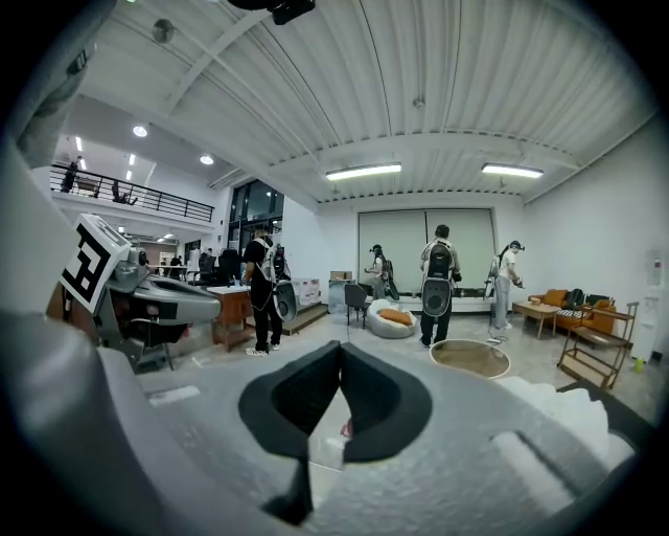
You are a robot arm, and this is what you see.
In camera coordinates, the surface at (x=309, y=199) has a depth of 387 cm.
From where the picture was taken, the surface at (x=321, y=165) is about 239 cm away.
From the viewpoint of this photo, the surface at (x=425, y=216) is 355 cm away.
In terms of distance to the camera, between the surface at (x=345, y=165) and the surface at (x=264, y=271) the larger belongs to the surface at (x=345, y=165).
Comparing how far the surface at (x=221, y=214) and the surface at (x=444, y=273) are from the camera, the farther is the surface at (x=221, y=214).
